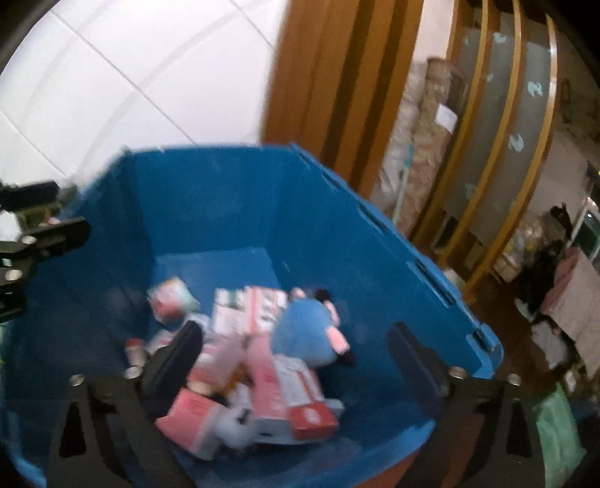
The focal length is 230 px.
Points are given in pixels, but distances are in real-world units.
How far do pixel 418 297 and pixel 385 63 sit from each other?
0.802 metres

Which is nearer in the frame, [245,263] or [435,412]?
[435,412]

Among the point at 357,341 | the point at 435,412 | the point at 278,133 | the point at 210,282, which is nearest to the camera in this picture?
the point at 435,412

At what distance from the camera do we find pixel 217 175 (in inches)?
18.36

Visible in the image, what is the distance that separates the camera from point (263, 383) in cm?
23.8

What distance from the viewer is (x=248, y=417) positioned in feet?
0.689

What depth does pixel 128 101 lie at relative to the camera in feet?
1.492

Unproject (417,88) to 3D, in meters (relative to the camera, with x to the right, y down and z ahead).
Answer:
(0.479, -0.661, 0.655)

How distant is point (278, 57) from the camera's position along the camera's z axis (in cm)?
50.9

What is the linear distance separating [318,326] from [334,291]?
0.063 metres

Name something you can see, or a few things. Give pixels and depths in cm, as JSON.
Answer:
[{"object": "blue bin", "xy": [225, 210], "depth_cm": 52.1}]

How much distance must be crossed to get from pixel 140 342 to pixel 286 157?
465mm

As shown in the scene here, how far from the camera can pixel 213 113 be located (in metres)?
0.635

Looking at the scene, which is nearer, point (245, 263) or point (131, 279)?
point (131, 279)

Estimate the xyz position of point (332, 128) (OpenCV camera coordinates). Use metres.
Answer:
(0.114, -0.411, 0.681)

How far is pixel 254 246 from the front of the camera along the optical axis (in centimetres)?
59.9

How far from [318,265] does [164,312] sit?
0.290m

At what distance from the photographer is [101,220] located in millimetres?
235
